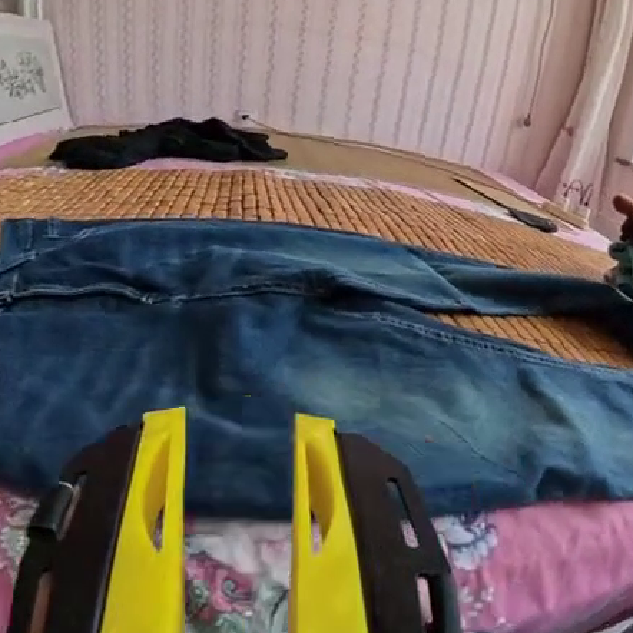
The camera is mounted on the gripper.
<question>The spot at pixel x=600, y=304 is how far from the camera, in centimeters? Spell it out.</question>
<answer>seventy-two centimetres</answer>
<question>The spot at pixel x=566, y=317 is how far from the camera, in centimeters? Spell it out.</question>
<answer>seventy-six centimetres</answer>
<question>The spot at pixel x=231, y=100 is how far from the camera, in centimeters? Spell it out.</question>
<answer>two hundred thirty-four centimetres</answer>
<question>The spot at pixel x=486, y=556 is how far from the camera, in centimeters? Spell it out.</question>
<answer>twenty-nine centimetres</answer>
